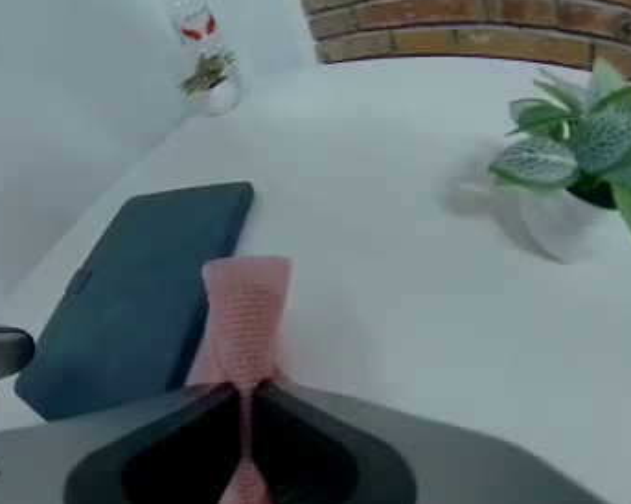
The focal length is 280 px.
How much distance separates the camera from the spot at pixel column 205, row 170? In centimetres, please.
It's 27.7 centimetres away.
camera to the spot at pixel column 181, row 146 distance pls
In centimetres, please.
It's 34.5 centimetres away.
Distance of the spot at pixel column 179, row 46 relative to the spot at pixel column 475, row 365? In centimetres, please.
Around 66.0 centimetres.
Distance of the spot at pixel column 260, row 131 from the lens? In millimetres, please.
About 300 millimetres from the camera.
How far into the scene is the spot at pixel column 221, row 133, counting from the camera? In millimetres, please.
The depth is 328 millimetres.
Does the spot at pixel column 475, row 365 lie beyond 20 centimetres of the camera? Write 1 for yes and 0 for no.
0
